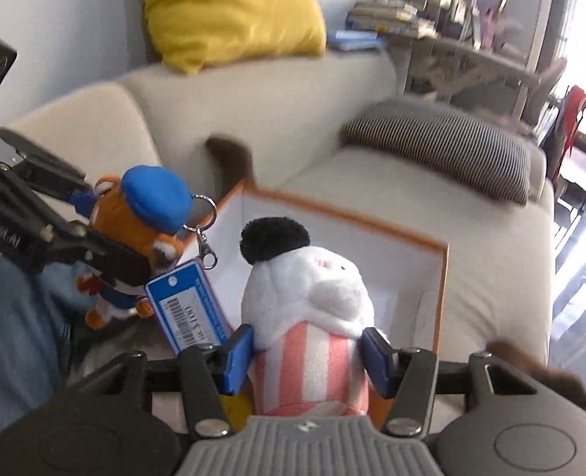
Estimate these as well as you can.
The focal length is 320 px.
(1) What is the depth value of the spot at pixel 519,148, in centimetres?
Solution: about 65.2 cm
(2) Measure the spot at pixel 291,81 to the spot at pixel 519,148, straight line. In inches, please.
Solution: about 22.7 in
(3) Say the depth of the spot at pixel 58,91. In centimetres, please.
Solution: about 45.0 cm
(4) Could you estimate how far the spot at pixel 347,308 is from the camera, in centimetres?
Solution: about 12.0 cm
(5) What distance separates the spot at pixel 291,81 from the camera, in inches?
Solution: about 25.0 in
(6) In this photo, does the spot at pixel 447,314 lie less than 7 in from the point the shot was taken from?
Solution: no
